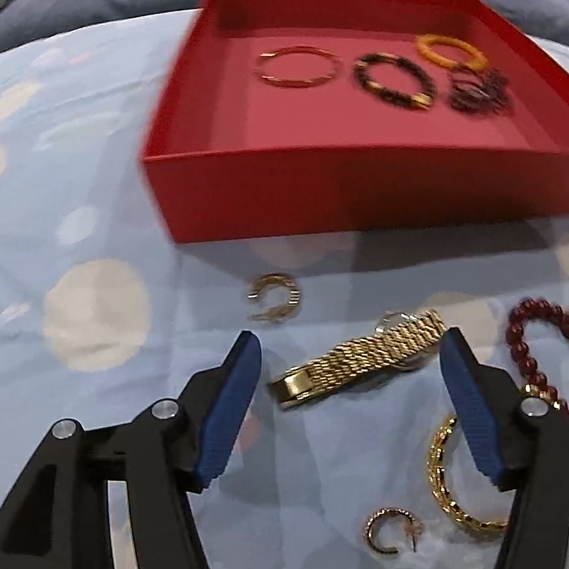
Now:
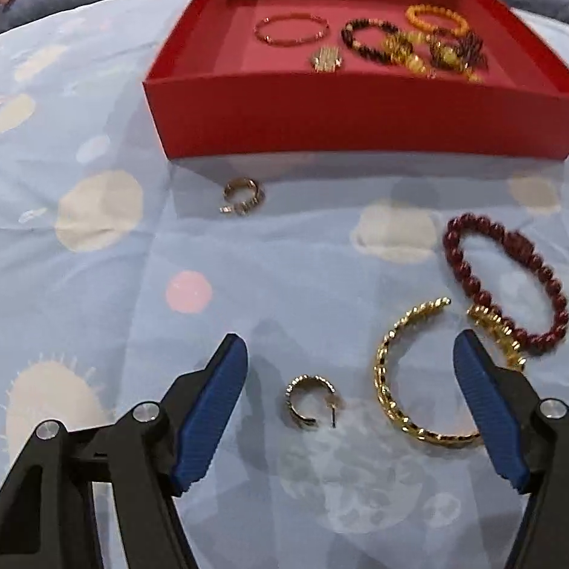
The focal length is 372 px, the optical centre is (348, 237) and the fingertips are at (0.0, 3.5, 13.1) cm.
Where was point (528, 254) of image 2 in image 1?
out of view
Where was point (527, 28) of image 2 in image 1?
[555, 64]
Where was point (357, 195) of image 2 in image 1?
[406, 288]
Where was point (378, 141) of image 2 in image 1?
[424, 217]
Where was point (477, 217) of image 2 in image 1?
[536, 301]
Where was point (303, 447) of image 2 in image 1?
out of view
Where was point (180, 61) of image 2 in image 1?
[177, 122]
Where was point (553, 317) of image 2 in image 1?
out of view
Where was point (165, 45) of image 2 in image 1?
[160, 103]
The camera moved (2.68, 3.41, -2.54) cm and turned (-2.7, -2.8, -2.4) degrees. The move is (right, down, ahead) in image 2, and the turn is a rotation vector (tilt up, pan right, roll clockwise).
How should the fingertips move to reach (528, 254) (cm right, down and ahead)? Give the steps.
Same point in image 1: out of view, so can't triangulate
Estimated depth ≈ 16.0 cm
Right of the camera ≈ 8.5 cm
Down from the camera ≈ 0.8 cm
From the fingertips = (right, down, depth) - fingertips = (8.5, 0.8, 16.0) - (0.0, 3.5, 13.1) = (8.5, -2.7, 2.9) cm
Between the fingers? no
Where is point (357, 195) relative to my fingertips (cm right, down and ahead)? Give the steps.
Same point in image 1: (406, 288)
Lens distortion: small
Corrected for the turn = (406, 288) rotated by (2.7, 2.8, 2.4) degrees = (423, 273)
Parallax in y = 273 - 195 = 78 px
Pixels from centre = 273 - 237 = 36 px
Depth = (focal length * move down - pixels from centre * move ahead) / parallax = (372 * 3.41 - 36 * (-2.54)) / 78 = (1268.52 - (-91.44)) / 78 = 1359.96 / 78 = 17.4 cm
Right of the camera = (x - centre x) * depth / focal length = (357 - 348) * 17.4 / 372 = 0.4 cm
Down from the camera = (y - centre y) * depth / focal length = (195 - 237) * 17.4 / 372 = -2.0 cm
From the fingertips = (right, down, depth) - fingertips = (0.4, -2.0, 17.4) - (0.0, 3.5, 13.1) = (0.4, -5.5, 4.3) cm
Between the fingers? no
